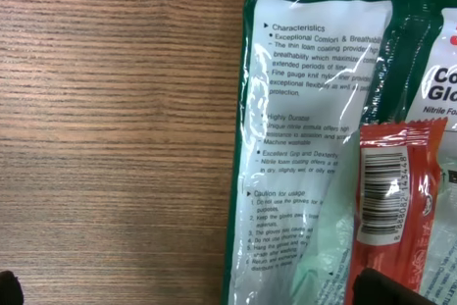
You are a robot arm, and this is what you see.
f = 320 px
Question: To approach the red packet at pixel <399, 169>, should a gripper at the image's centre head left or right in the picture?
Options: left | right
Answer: right

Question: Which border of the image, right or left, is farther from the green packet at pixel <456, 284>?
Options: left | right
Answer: left

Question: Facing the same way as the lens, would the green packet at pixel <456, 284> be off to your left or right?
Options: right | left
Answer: right

